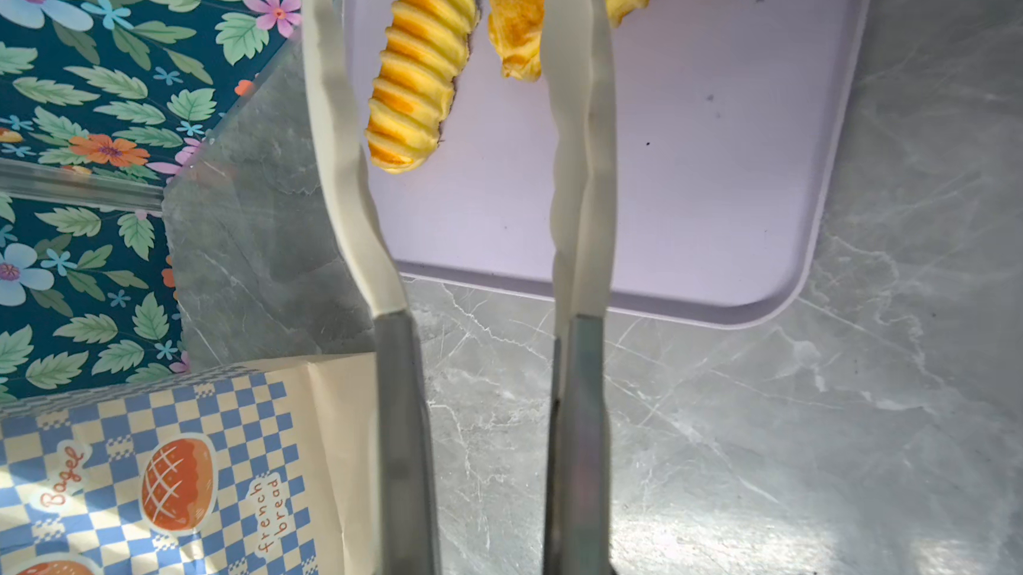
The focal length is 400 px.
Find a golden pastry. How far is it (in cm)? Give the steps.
Location: (425, 55)
Opposite edges: (381, 69), (454, 87)
Apparent size = √((454 − 381)² + (87 − 69)²) = 75 px
Actual size ≈ 5.6 cm
Depth = focal length × actual size ÷ apparent size = 400 × 5.6 ÷ 75 = 29.9 cm
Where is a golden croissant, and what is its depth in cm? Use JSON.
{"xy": [519, 62], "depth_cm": 25.0}
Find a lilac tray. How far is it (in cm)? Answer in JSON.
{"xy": [732, 62], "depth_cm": 21.6}
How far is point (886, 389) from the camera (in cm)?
19.4
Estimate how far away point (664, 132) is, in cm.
23.7
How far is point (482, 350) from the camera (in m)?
0.328
